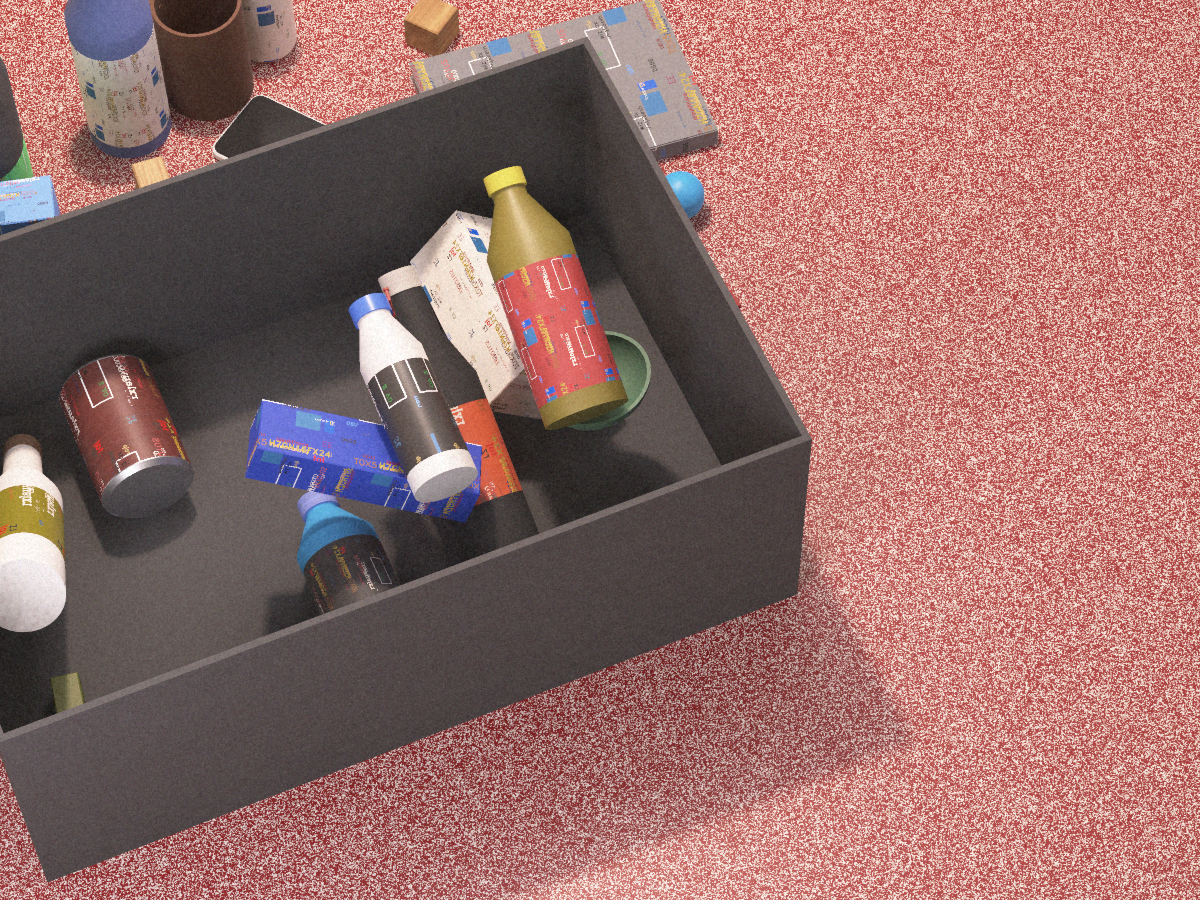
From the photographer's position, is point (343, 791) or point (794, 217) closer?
point (343, 791)

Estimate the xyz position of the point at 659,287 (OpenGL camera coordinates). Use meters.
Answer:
(0.046, 0.126, -2.507)

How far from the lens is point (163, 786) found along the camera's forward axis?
7.509 feet

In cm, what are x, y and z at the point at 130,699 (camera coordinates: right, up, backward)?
(-31.7, -16.8, -217.3)

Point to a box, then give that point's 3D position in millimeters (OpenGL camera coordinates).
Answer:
[342,460], at (-187, -8, -2341)

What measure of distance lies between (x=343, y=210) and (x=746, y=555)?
428 mm

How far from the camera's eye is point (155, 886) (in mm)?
2331

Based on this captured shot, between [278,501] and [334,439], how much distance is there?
0.169 m

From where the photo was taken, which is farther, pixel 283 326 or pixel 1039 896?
pixel 283 326

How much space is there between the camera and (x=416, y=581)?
2212mm

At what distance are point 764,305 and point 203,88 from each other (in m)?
0.501

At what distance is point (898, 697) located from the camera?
241.1 cm

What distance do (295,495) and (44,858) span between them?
364 millimetres

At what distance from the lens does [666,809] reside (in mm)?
2362

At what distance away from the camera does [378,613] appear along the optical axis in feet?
7.276

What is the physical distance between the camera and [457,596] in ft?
7.363

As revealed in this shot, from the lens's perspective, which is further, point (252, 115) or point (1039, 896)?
point (252, 115)

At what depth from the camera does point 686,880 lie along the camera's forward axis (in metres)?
2.331
